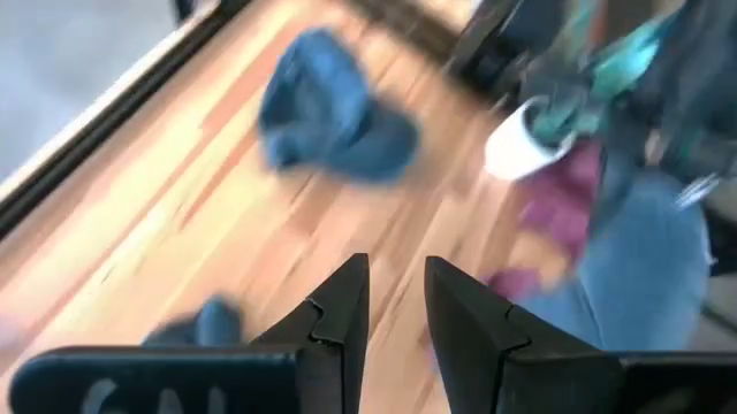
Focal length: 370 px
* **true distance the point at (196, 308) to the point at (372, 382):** 9 inches.
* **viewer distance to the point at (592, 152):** 23 inches.
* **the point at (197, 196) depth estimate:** 18 inches.
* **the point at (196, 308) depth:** 17 inches.
